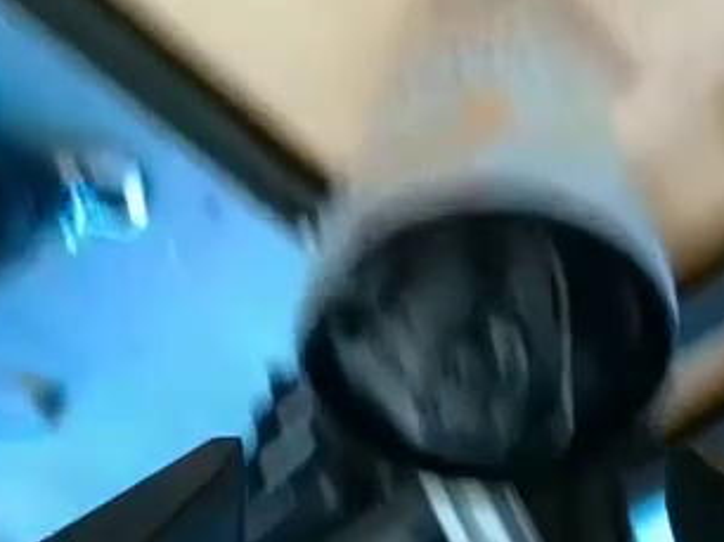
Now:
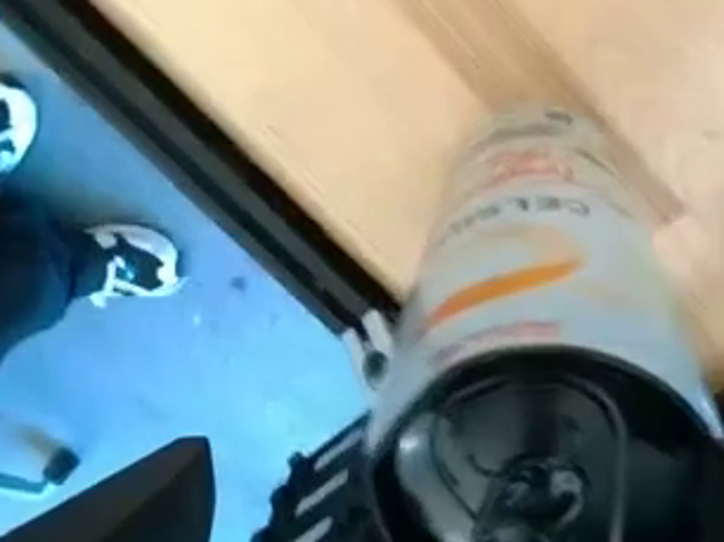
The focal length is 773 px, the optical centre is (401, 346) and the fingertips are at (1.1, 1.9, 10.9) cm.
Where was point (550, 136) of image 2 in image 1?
out of view
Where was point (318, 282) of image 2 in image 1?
[276, 194]
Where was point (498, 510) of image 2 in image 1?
[443, 385]
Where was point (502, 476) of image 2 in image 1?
[445, 355]
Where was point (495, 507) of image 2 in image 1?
[441, 383]
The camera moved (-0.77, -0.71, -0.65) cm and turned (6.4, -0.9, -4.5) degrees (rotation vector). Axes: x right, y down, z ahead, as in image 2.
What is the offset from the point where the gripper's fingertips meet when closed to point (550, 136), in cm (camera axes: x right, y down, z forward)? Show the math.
Match in image 1: out of view, so can't triangulate
Depth by eye ≈ 19.7 cm
Right of the camera = (x - centre x) * depth / focal length = (550 - 401) * 19.7 / 773 = 3.8 cm
Down from the camera = (y - centre y) * depth / focal length = (136 - 346) * 19.7 / 773 = -5.4 cm
From the fingertips = (right, down, depth) - fingertips = (3.8, -5.4, 19.7) - (1.1, 1.9, 10.9) = (2.7, -7.3, 8.8) cm
Is that point where the fingertips would close? no
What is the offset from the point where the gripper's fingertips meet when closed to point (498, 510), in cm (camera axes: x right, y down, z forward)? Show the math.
Match in image 1: (443, 385)
Lens distortion: small
Corrected for the turn = (443, 385) rotated by (-6.4, 0.9, 4.5) degrees = (449, 476)
Shift in x = 449 - 498 = -49 px
Pixels from centre = 449 - 401 = 48 px
Depth = (focal length * move right - pixels from centre * move ahead) / shift = (773 * (-0.77) - 48 * (-0.65)) / (-49) = (-595.21 - (-31.2)) / (-49) = -564.01 / (-49) = 11.5 cm
Right of the camera = (x - centre x) * depth / focal length = (498 - 401) * 11.5 / 773 = 1.4 cm
Down from the camera = (y - centre y) * depth / focal length = (510 - 346) * 11.5 / 773 = 2.4 cm
From the fingertips = (right, down, depth) - fingertips = (1.4, 2.4, 11.5) - (1.1, 1.9, 10.9) = (0.3, 0.5, 0.6) cm
Is that point where the fingertips would close? yes
